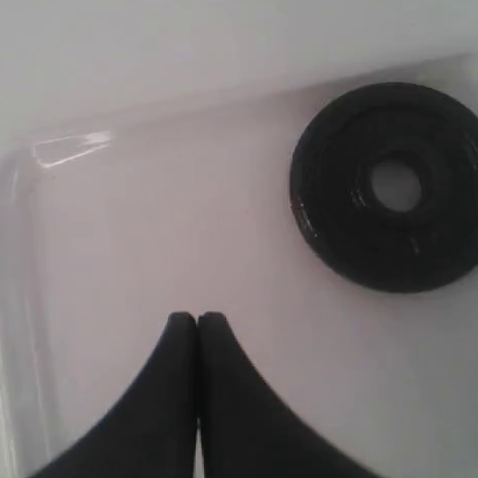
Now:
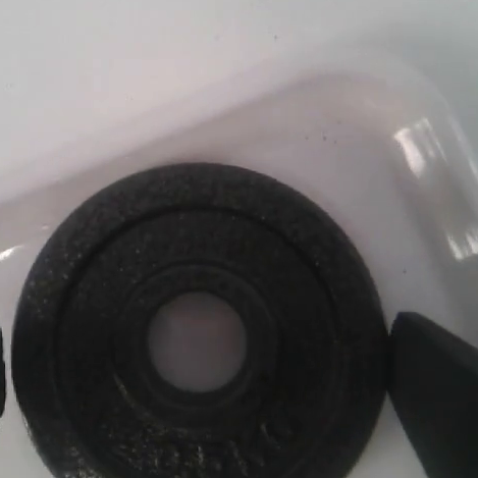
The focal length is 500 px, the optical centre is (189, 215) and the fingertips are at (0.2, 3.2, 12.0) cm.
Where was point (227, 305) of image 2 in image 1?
[411, 169]
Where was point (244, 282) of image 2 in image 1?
[429, 148]
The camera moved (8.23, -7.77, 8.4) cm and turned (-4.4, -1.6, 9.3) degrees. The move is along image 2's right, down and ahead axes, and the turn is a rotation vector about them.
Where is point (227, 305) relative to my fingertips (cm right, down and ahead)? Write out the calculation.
In image 1: (411, 169)
Lens distortion: small
Without the rotation = (411, 169) rotated by (4.4, 1.6, -9.3) degrees = (417, 92)
Parallax in y = 92 - 305 = -213 px
Pixels from centre = 92 - 215 = -123 px
Depth = (focal length · move down - pixels from centre · move ahead) / parallax = (500 · (-7.77) - (-123) · 8.4) / (-213) = (-3885 - (-1033.2)) / (-213) = -2851.8 / (-213) = 13.4 cm
Right of the camera = (x - centre x) · depth / focal length = (227 - 189) · 13.4 / 500 = 1.0 cm
Down from the camera = (y - centre y) · depth / focal length = (305 - 215) · 13.4 / 500 = 2.4 cm
From the fingertips = (right, down, depth) - fingertips = (1.0, 2.4, 13.4) - (0.2, 3.2, 12.0) = (0.8, -0.8, 1.4) cm
Would closing now pinch that exact spot? no
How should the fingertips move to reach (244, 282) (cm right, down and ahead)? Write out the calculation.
In image 1: (429, 148)
Lens distortion: small
Without the rotation = (429, 148) rotated by (4.4, 1.6, -9.3) degrees = (433, 67)
Parallax in y = 67 - 282 = -215 px
Pixels from centre = 67 - 215 = -148 px
Depth = (focal length · move down - pixels from centre · move ahead) / parallax = (500 · (-7.77) - (-148) · 8.4) / (-215) = (-3885 - (-1243.2)) / (-215) = -2641.8 / (-215) = 12.3 cm
Right of the camera = (x - centre x) · depth / focal length = (244 - 189) · 12.3 / 500 = 1.4 cm
Down from the camera = (y - centre y) · depth / focal length = (282 - 215) · 12.3 / 500 = 1.6 cm
From the fingertips = (right, down, depth) - fingertips = (1.4, 1.6, 12.3) - (0.2, 3.2, 12.0) = (1.2, -1.6, 0.3) cm
Would closing now pinch that exact spot? maybe
